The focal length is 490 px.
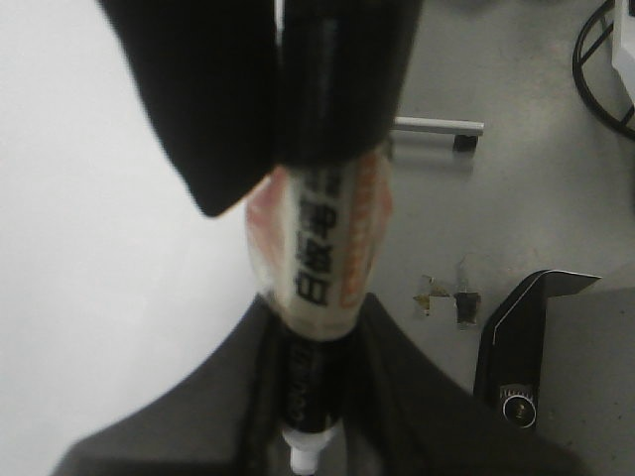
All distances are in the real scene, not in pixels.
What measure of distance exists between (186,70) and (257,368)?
0.047 metres

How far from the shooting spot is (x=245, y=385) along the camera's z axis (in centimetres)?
7.3

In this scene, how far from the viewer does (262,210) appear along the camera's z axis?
0.303 feet

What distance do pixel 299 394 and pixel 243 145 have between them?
6.0 centimetres

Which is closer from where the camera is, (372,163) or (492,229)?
(372,163)

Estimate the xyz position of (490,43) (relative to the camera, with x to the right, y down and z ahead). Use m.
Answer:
(0.450, -0.452, 1.282)

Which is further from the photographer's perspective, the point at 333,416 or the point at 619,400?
the point at 619,400

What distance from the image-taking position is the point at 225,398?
0.069 meters

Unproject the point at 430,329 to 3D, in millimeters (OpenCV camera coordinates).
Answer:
(227, 231, 992)

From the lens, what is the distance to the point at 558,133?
1127 mm

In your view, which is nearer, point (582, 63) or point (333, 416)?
point (333, 416)

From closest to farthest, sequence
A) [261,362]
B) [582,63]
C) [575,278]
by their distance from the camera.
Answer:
[261,362]
[575,278]
[582,63]

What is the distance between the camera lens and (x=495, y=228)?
1.051 m

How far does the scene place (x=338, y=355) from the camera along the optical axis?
9.9 cm

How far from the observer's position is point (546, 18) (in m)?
1.273

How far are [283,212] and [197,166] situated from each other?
0.016 meters

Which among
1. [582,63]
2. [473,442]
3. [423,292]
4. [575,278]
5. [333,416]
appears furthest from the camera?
[582,63]

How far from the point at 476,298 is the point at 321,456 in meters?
0.947

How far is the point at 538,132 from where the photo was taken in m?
1.138

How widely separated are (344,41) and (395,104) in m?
0.014

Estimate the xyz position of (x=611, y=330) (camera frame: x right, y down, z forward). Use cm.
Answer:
(35.7, 14.0, 59.8)

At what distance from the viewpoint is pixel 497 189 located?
1.090 m

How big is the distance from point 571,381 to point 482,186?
51.8 cm
